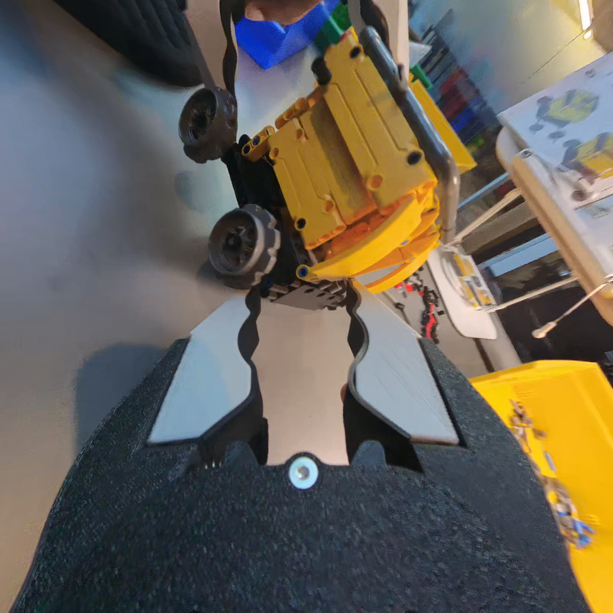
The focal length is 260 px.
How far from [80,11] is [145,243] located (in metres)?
0.199

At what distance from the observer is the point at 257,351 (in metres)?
0.175

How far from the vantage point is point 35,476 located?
3.84 inches

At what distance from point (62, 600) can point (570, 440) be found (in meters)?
0.532

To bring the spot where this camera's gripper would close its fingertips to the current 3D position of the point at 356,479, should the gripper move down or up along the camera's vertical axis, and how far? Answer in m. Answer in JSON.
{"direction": "down", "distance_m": 0.048}

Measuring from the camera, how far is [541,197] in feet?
1.083

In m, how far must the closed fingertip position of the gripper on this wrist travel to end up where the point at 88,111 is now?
0.188

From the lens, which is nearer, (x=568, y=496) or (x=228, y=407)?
(x=228, y=407)

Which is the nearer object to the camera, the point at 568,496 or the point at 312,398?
the point at 312,398

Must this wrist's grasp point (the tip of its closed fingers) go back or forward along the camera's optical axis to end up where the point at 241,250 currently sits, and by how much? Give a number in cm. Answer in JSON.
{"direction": "back", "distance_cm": 3.8}

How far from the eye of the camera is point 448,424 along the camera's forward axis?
0.212 ft

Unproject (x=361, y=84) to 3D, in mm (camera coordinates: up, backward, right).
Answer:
(96, -112, 24)

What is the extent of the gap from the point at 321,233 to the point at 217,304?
91 millimetres

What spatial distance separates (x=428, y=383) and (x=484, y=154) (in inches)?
203.84

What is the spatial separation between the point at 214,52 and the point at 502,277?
13.230ft

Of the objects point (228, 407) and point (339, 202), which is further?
point (339, 202)

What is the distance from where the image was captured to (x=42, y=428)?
0.340 ft

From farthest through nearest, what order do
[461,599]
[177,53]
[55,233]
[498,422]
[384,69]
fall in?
[177,53] > [55,233] > [384,69] > [498,422] > [461,599]

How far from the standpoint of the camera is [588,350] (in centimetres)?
161.0

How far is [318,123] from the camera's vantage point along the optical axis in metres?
0.126

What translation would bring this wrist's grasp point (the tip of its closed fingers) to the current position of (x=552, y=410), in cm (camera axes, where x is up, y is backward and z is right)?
(-16.5, -22.1, 35.8)

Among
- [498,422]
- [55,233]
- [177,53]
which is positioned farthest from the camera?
[177,53]

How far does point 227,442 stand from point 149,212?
164 mm

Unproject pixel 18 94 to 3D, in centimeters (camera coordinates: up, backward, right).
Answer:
(12.4, -15.0, -16.8)

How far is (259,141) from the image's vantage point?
0.462 feet

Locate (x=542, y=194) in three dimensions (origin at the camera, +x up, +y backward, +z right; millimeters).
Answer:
(142, -328, 300)

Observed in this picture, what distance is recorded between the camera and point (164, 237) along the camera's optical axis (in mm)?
169
